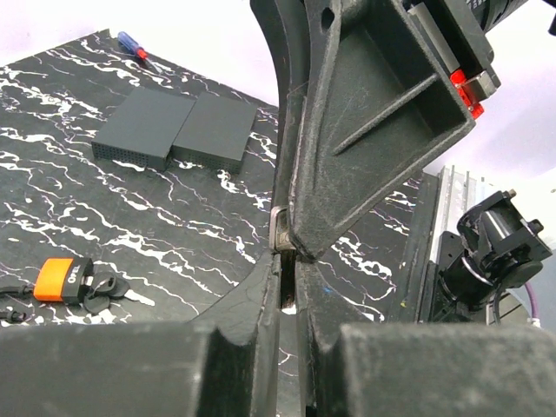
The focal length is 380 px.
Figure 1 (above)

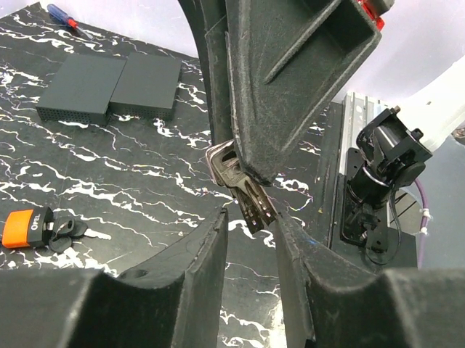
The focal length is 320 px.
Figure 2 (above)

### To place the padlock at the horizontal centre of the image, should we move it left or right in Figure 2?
Right

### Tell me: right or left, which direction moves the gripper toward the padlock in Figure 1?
Left

